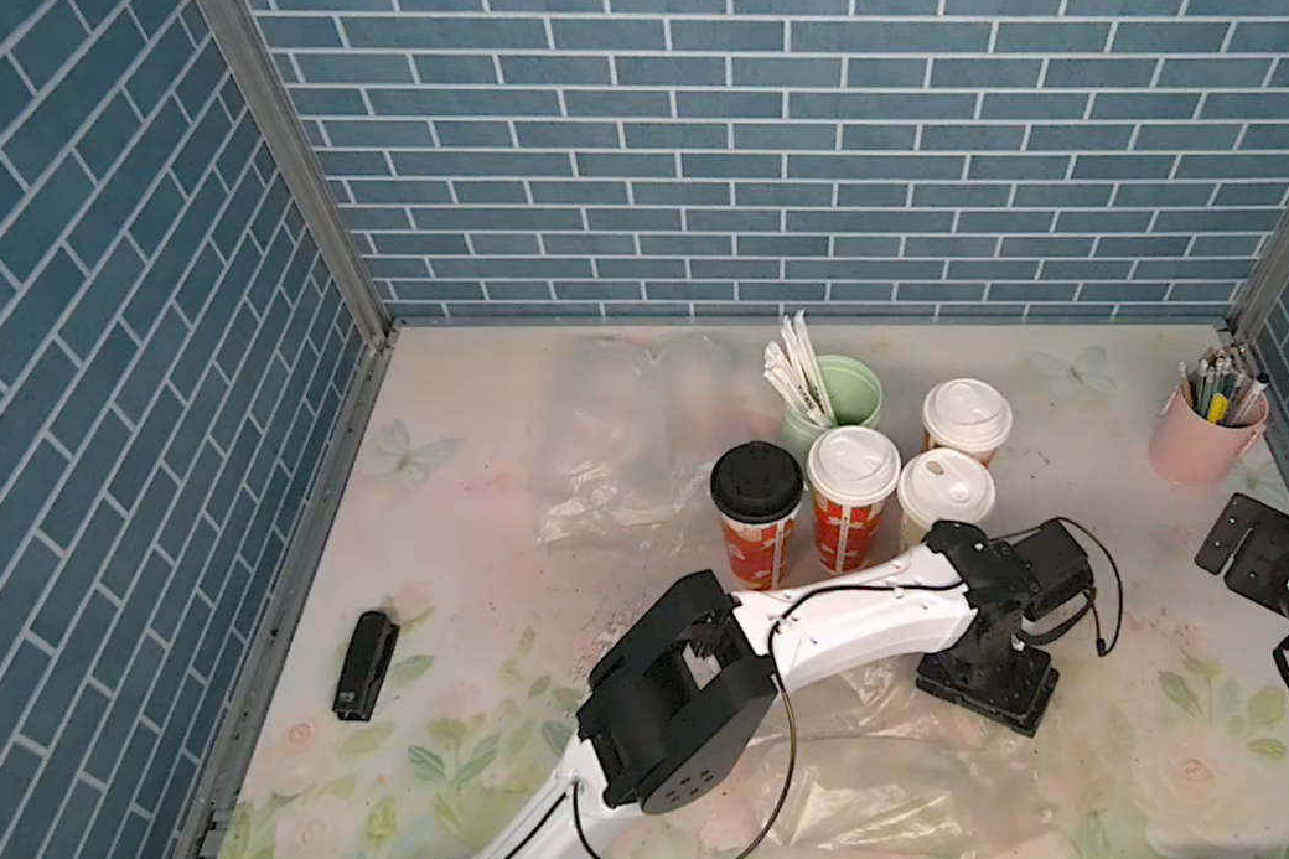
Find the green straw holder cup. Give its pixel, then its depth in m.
(853, 386), 1.005 m
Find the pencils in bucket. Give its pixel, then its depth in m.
(1228, 387), 0.965 m
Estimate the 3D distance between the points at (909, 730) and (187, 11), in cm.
98.2
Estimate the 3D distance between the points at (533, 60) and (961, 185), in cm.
50.9
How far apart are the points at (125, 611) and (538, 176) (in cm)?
61.2
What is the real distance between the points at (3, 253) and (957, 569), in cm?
72.1
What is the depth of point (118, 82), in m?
0.78
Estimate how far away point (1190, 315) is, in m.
1.28
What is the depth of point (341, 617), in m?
0.96
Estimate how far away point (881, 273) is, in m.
1.22
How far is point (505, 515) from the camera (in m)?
1.03
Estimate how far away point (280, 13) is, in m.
0.94
